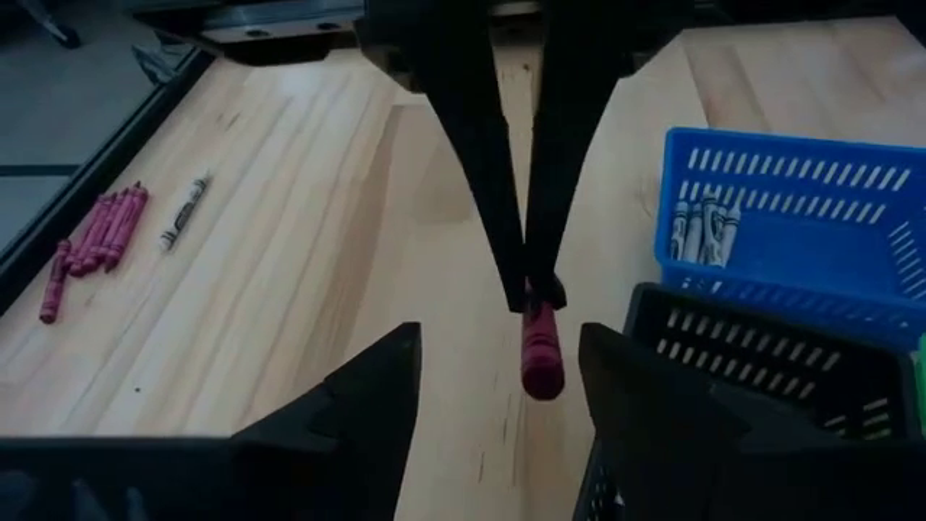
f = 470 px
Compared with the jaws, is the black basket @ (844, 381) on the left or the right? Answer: right
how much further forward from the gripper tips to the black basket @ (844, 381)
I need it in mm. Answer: around 86 mm
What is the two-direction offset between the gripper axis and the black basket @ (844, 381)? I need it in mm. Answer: 164 mm to the right, 68 mm down
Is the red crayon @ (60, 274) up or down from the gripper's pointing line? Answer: down
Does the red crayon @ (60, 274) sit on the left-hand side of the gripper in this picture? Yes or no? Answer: yes
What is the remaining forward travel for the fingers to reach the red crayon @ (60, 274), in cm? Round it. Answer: around 23 cm
